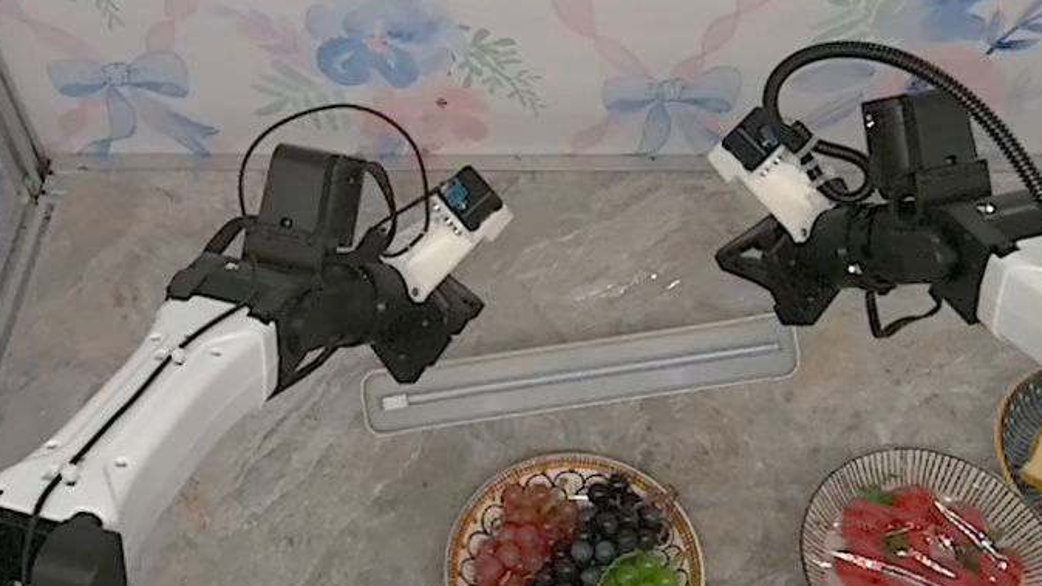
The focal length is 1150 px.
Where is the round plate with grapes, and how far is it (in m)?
(563, 562), 0.904 m
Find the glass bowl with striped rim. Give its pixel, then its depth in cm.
(934, 531), 95.4 cm
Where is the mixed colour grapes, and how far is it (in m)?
(561, 562), 0.902 m
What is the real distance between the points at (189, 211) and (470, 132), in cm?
30.6
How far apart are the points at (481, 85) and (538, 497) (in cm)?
46.0
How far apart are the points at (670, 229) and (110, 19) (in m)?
0.595
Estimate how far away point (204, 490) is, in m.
0.993
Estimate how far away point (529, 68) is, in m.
1.189
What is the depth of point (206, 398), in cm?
57.6
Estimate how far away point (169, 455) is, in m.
0.547
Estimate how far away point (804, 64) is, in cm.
69.4
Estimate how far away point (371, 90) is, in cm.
120.3
